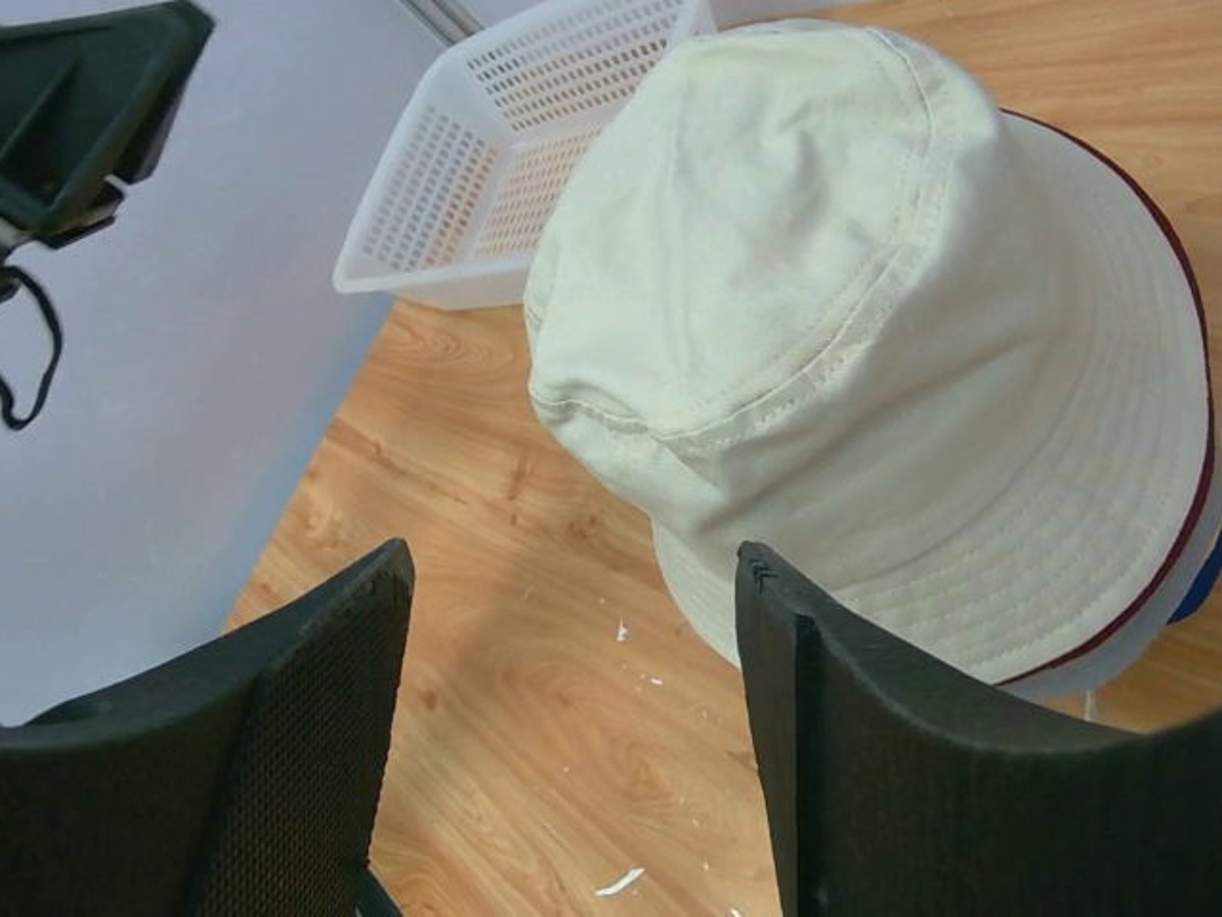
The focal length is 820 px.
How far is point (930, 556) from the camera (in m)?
0.231
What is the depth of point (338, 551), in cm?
74.2
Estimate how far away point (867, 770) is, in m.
0.075
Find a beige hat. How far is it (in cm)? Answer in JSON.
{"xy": [877, 344], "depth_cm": 19.0}
